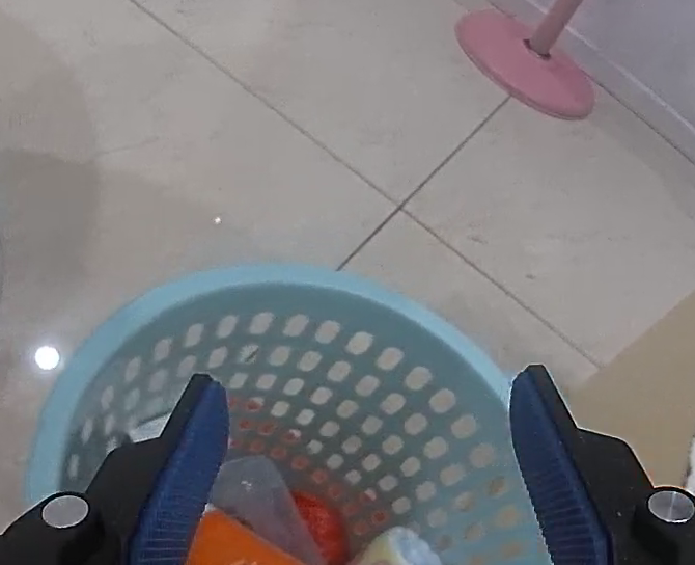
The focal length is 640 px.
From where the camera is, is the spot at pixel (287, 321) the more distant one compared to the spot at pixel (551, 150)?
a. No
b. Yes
a

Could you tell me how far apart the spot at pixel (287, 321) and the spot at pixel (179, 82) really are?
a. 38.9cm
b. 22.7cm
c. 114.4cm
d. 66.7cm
d

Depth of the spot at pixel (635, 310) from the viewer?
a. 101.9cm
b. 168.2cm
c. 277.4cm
a

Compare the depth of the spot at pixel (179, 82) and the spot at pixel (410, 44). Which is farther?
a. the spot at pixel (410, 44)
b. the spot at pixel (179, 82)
a

